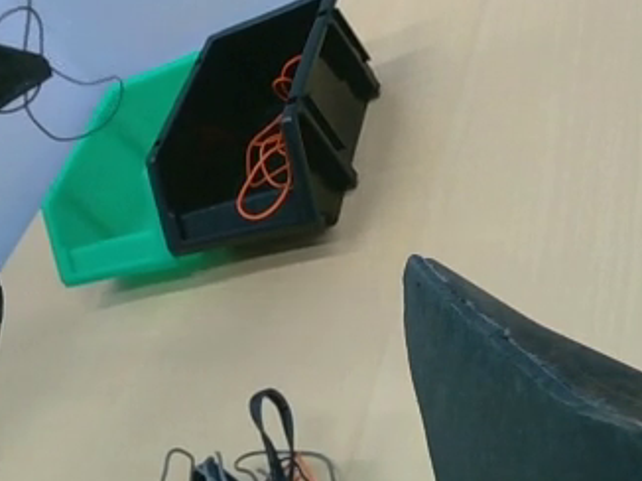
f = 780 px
From this photo, how wide is the black bin near (233, 97)? Give it in centimetres. Just the number. -> 17.4
